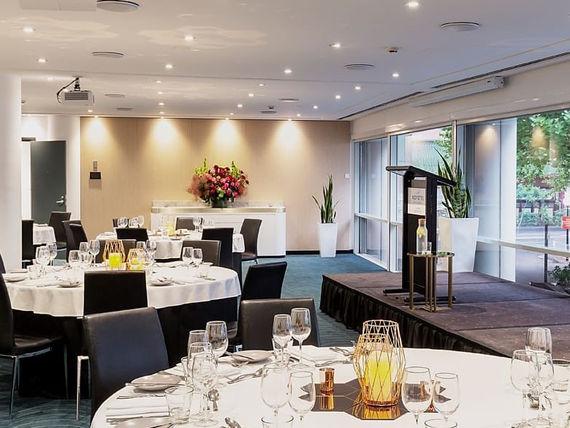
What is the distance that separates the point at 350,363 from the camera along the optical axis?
118 inches

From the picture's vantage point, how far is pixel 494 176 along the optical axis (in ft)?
30.5

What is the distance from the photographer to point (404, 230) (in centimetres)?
696

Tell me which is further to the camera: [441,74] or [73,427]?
[441,74]

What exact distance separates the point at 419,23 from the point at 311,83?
3899 mm

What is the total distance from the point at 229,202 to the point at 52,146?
12.6ft

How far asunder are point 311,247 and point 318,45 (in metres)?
8.95

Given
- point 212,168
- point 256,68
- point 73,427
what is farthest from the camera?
point 212,168

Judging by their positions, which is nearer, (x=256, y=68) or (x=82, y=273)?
(x=82, y=273)

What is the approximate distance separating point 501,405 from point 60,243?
405 inches

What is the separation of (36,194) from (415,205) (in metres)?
10.9

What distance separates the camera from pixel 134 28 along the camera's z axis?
638cm

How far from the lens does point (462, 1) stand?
17.0 feet

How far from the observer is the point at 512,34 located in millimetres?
6281

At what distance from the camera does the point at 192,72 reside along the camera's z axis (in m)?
8.86

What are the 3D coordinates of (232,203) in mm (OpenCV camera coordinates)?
(-1111, -218, 15285)

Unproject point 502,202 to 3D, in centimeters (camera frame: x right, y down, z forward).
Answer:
(283, -15, 907)

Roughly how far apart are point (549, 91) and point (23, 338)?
5905 millimetres

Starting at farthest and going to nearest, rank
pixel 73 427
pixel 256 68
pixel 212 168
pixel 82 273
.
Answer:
pixel 212 168 > pixel 256 68 > pixel 82 273 > pixel 73 427

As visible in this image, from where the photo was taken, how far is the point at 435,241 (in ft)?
20.6

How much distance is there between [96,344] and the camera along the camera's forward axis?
3214mm

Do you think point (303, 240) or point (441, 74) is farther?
point (303, 240)

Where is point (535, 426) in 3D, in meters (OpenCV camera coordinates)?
(0.79, 0.67, 2.20)
